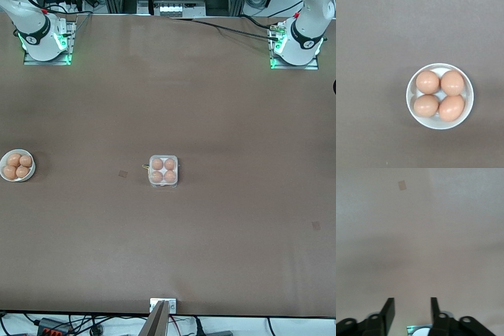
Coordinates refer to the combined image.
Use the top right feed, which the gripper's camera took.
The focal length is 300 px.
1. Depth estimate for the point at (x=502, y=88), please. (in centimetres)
roughly 56 centimetres
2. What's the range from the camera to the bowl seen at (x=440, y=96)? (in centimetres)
roughly 55 centimetres
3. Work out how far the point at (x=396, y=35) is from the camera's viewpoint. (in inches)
roughly 23 inches
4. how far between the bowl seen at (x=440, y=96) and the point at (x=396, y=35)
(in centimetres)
roughly 14 centimetres
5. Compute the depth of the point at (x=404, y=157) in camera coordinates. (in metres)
roughly 0.61 metres
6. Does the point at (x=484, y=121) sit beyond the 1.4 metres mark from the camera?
no
